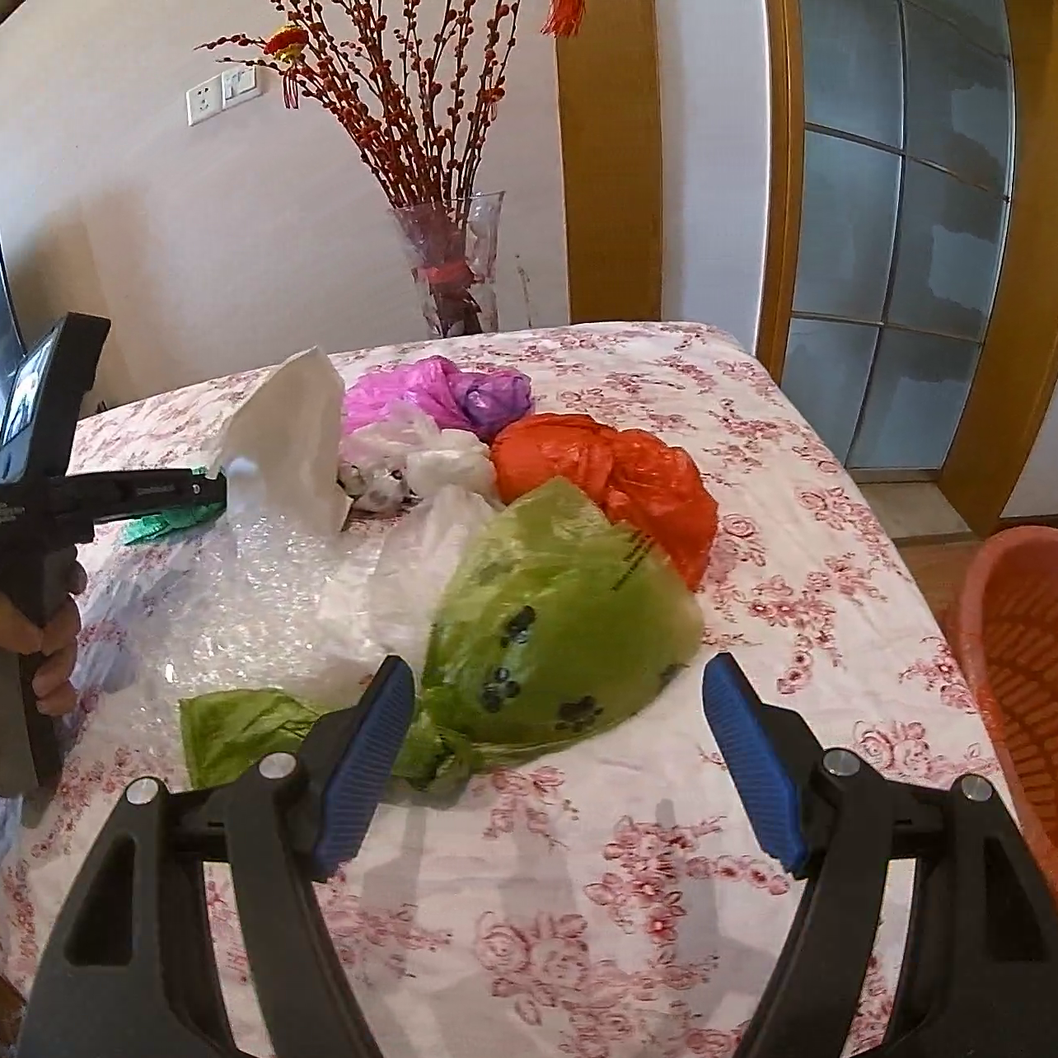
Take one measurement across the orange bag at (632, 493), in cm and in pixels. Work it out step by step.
Actual size ≈ 11.0 cm
Opposite edges: (501, 432), (714, 532)
Size in pixels = sqrt((714 - 501)^2 + (532 - 432)^2) = 235 px
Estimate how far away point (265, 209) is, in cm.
65.5
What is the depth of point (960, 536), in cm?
126.7
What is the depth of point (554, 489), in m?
0.186
